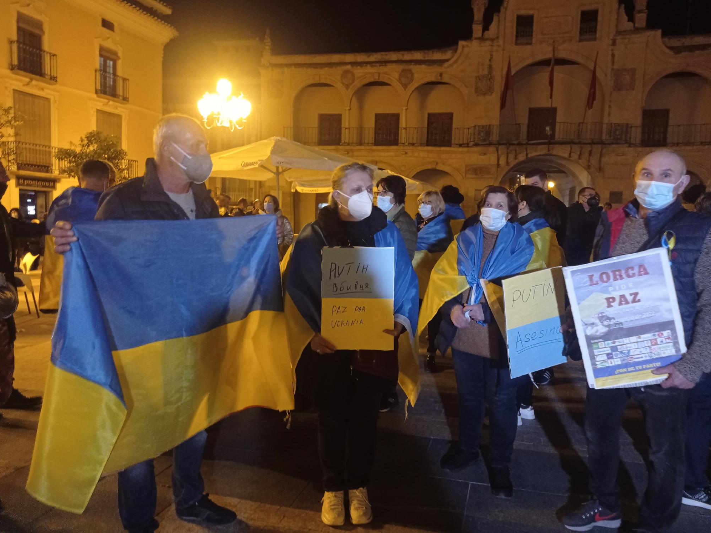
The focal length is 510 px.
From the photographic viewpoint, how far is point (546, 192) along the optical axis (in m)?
4.35

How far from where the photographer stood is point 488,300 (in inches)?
128

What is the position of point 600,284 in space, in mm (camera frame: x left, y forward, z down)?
(-1195, 2510, 90)

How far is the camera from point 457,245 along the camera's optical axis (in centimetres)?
340

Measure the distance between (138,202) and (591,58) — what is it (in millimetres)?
25316

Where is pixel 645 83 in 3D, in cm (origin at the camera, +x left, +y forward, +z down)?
(-1273, 2255, -804)

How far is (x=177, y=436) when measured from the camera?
261 cm

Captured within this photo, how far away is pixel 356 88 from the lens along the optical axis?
2530 cm

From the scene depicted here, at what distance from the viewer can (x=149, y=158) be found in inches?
102

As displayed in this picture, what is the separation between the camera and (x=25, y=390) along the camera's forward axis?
16.0ft

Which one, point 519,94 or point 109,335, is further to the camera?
point 519,94

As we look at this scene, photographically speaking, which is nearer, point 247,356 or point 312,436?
point 247,356

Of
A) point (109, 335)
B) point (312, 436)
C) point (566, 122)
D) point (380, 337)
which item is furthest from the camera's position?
point (566, 122)

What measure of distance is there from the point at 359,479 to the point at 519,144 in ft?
76.4

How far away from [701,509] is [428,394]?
2439 mm

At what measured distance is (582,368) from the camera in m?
6.14

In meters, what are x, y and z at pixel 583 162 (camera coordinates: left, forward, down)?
(-10.36, 23.41, -4.75)

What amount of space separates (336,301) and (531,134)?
2487 cm

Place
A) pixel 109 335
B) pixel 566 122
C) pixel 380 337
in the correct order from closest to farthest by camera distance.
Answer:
pixel 109 335 < pixel 380 337 < pixel 566 122

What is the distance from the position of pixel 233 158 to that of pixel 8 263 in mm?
4245

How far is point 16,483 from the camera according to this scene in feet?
10.6

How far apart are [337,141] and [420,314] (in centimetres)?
2394

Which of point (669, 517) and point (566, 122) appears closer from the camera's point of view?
point (669, 517)
